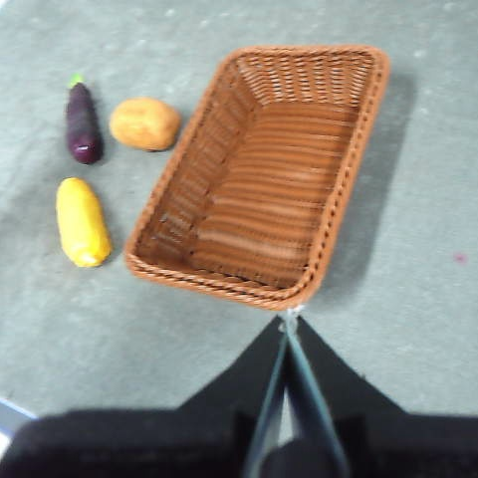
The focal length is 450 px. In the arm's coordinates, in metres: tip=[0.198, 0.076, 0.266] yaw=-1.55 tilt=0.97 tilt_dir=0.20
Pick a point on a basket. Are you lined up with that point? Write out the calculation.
Basket: at (242, 214)
Going straight down, the gripper lands at: (377, 462)
Offset right in the picture ≈ -0.115 m
Offset up in the picture ≈ 0.231 m
Picture right, in the arm's axes = (cos(yaw), sin(yaw)) = (cos(-1.55), sin(-1.55)) = (0.021, -1.000)
Picture up, in the arm's axes = (-sin(yaw), cos(yaw)) = (1.000, 0.021)
Move = offset right * picture right + offset up * picture up = -0.115 * (0.021, -1.000) + 0.231 * (1.000, 0.021) = (0.229, 0.120) m
Goal = tip + move = (0.198, 0.076) + (0.229, 0.120) = (0.427, 0.196) m
Length of the move = sqrt(0.229^2 + 0.120^2) = 0.259 m
Lined up (within 0.02 m)? 0.259 >= 0.02, so no
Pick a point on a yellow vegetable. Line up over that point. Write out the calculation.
Yellow vegetable: at (85, 241)
Going straight down, the gripper lands at: (377, 462)
Offset right in the picture ≈ -0.282 m
Offset up in the picture ≈ 0.210 m
Picture right, in the arm's axes = (cos(yaw), sin(yaw)) = (cos(-1.55), sin(-1.55)) = (0.021, -1.000)
Picture up, in the arm's axes = (-sin(yaw), cos(yaw)) = (1.000, 0.021)
Move = offset right * picture right + offset up * picture up = -0.282 * (0.021, -1.000) + 0.210 * (1.000, 0.021) = (0.204, 0.286) m
Goal = tip + move = (0.198, 0.076) + (0.204, 0.286) = (0.402, 0.362) m
Length of the move = sqrt(0.204^2 + 0.286^2) = 0.351 m
Lined up to begin with (within 0.02 m)? 0.351 >= 0.02, so no
